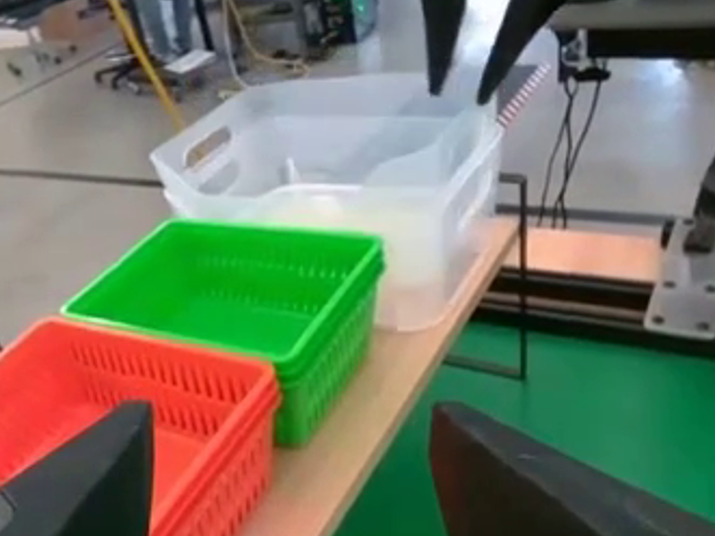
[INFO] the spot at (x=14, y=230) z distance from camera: 308.5 cm.
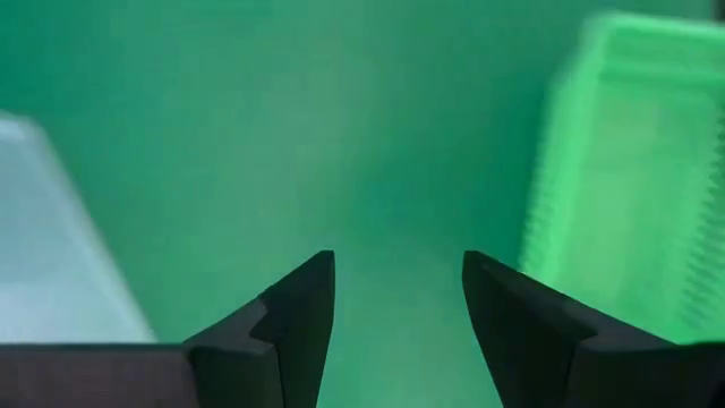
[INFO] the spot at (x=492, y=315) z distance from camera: 8.5 cm.
